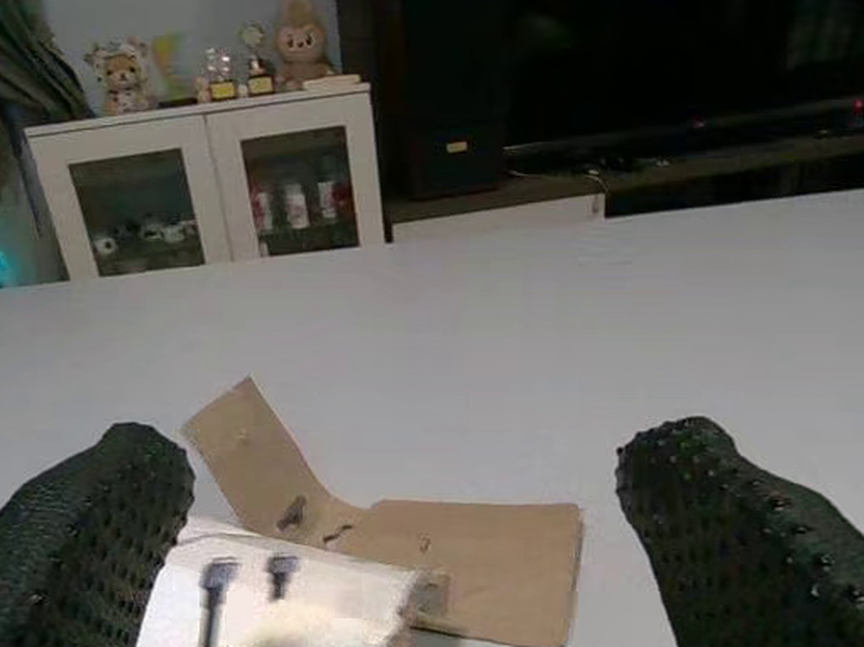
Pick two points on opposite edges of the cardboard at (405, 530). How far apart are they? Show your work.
Actual size ≈ 13.2 cm
Edge pixels: (196, 448), (574, 596)
Size in the image = sqrt((574 - 196)^2 + (596 - 448)^2) = 406 px
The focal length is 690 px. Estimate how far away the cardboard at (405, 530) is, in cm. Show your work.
Distance = focal length * actual size / size in the image = 690 * 13.2 / 406 = 22.4 cm
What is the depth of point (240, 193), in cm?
140.9
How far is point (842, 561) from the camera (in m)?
0.066
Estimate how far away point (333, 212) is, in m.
1.475
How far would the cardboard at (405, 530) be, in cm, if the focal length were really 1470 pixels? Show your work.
Distance = focal length * actual size / size in the image = 1470 * 13.2 / 406 = 47.8 cm
